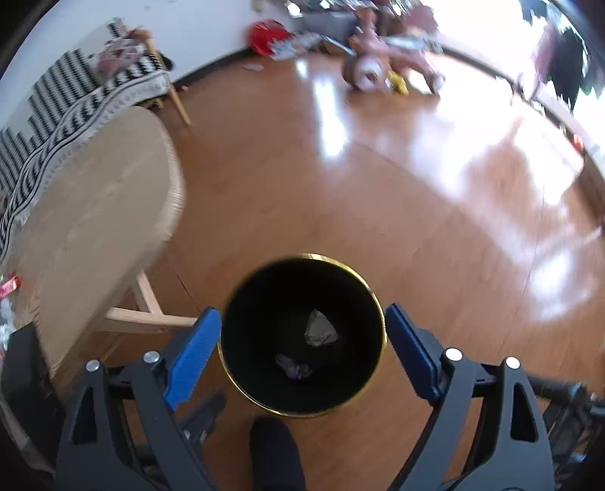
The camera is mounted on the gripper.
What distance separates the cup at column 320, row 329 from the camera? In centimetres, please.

About 50.2 cm.

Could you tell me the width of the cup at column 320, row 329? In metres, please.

About 0.065 m.

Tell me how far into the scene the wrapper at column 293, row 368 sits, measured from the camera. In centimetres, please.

About 46.8 cm.

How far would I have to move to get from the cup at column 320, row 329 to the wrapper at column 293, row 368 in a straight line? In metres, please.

About 0.109 m.

